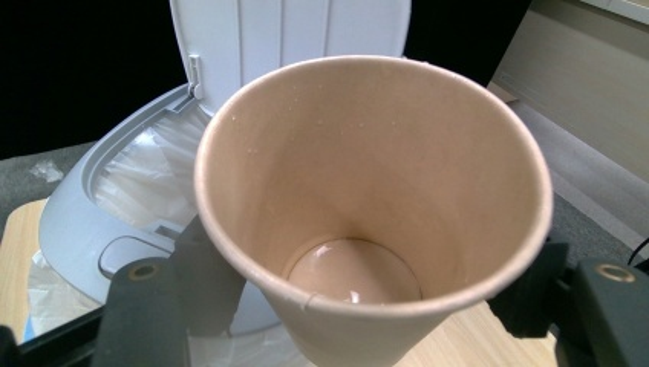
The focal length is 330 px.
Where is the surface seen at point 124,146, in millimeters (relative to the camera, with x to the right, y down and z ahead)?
(-141, -26, 235)

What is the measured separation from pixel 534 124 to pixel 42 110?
7.240ft

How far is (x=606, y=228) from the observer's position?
1.31 m

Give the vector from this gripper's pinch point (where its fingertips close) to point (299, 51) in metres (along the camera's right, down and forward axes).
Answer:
(-0.026, -0.097, 0.114)

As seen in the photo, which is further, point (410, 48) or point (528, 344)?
point (410, 48)

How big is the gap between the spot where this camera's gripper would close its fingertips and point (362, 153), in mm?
18

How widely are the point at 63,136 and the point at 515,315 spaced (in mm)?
1550

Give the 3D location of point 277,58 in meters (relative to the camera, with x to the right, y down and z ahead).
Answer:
(-0.033, -0.088, 0.235)

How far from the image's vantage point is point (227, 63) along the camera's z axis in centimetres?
25.2

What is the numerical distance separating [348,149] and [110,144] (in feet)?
0.62

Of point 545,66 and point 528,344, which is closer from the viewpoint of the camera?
point 528,344

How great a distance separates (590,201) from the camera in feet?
4.64

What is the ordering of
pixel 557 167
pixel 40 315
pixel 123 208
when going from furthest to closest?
pixel 557 167 → pixel 123 208 → pixel 40 315

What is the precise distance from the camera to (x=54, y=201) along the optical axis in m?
0.19

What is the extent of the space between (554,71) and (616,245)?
0.72 meters

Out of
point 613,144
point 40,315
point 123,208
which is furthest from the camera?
point 613,144

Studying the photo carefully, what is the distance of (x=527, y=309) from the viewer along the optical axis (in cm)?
7.3

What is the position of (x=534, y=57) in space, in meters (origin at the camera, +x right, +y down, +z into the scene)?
(0.894, -0.533, 1.399)

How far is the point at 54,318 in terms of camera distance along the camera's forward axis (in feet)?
0.62

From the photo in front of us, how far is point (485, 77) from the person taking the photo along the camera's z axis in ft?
4.14

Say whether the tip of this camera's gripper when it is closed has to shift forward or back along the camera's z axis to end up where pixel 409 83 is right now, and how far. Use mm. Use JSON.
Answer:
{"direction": "back", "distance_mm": 20}

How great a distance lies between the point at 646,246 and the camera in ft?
4.11

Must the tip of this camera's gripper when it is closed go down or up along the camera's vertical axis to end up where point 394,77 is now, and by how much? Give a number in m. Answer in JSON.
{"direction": "up", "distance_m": 0.036}

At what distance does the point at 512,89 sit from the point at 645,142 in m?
0.55

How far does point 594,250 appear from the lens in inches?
48.88

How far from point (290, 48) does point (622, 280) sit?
215mm

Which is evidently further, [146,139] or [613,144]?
[613,144]
